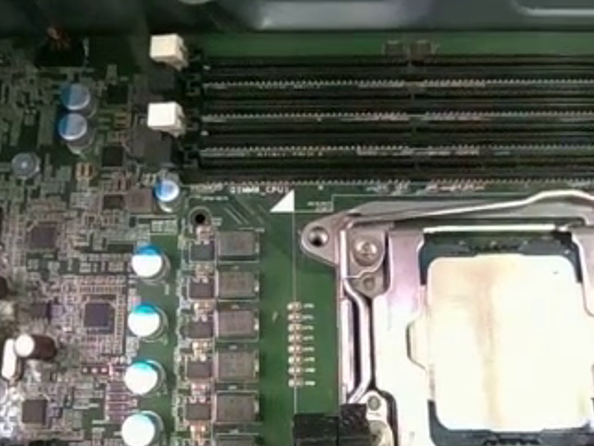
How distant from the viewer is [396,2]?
209mm

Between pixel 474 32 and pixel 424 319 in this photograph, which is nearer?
pixel 424 319

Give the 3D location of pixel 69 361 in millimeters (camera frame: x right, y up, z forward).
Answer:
(-59, -36, 192)

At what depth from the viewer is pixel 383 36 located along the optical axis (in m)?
0.213

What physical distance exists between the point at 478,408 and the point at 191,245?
84 millimetres

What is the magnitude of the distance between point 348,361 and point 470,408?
32mm

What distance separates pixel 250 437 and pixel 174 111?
84 mm

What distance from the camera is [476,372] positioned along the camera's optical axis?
0.186 m

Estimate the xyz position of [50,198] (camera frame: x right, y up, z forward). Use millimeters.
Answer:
(-68, 7, 202)

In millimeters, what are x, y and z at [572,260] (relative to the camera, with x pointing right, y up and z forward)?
(72, -10, 195)

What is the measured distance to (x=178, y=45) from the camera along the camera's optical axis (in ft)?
0.641

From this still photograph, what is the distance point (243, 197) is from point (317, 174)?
0.021 meters

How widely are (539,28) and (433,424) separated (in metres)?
0.117

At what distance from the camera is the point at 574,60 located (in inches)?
8.28

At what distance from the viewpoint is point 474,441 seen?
0.605 feet

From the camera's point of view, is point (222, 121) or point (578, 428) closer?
point (578, 428)

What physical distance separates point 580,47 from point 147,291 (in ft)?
0.466

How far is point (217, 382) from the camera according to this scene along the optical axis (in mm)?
190

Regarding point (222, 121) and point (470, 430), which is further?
point (222, 121)

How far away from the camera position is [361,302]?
192mm

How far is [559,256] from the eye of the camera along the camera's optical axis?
7.70 inches
